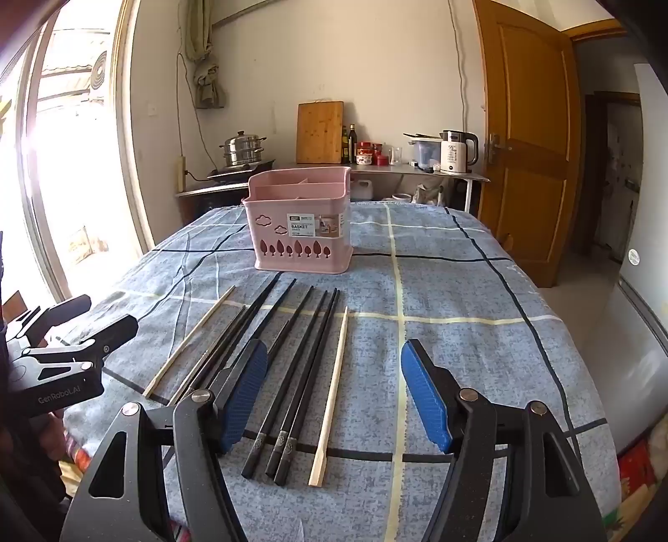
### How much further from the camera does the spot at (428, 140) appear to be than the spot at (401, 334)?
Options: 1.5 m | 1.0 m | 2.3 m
1.0 m

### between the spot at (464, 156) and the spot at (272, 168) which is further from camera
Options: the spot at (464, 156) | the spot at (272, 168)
the spot at (272, 168)

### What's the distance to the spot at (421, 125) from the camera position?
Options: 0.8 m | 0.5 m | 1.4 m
1.4 m

